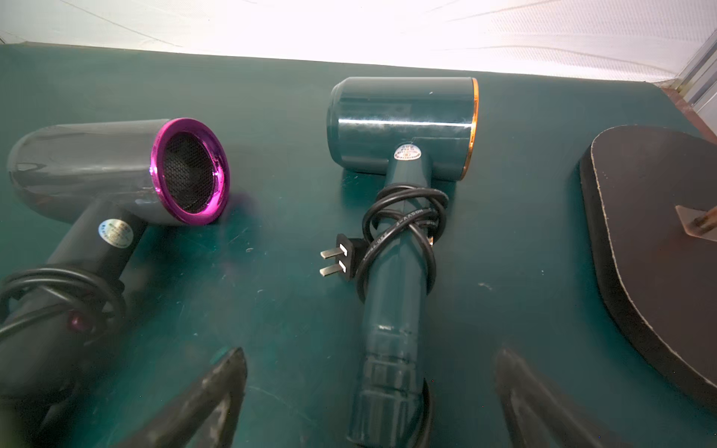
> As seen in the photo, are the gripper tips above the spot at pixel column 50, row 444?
yes
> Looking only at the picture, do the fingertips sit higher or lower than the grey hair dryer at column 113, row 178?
lower
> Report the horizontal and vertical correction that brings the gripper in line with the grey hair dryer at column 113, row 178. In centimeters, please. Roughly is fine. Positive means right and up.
[-18, 3]
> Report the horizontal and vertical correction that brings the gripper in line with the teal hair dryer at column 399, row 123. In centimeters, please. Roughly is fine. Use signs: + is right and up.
[2, 6]
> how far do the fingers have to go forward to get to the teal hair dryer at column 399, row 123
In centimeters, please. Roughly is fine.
15
